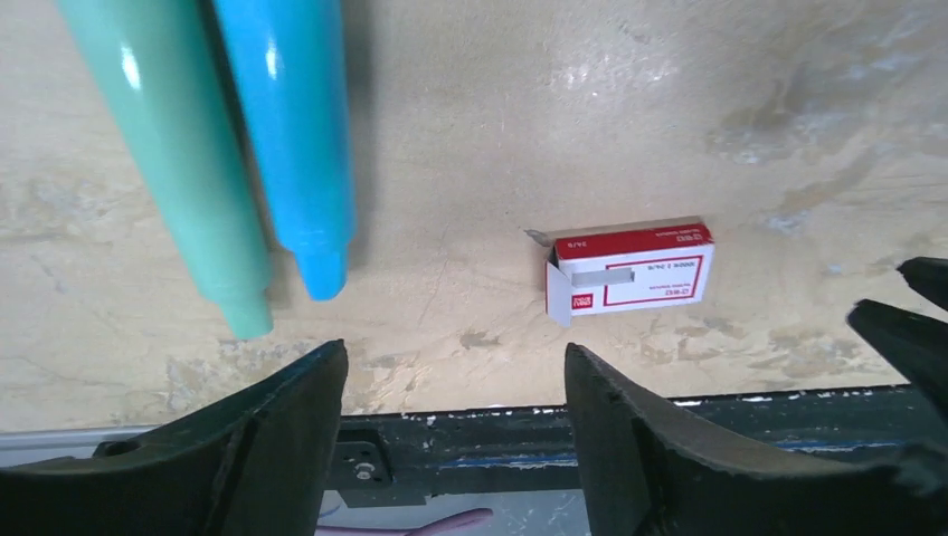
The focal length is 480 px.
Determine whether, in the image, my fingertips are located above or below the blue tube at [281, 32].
below

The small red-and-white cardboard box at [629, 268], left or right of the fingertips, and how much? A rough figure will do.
3 inches right

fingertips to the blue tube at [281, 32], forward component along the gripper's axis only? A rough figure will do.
approx. 2 inches

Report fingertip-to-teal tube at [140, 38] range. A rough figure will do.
approx. 5 inches

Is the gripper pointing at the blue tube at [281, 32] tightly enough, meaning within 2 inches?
no

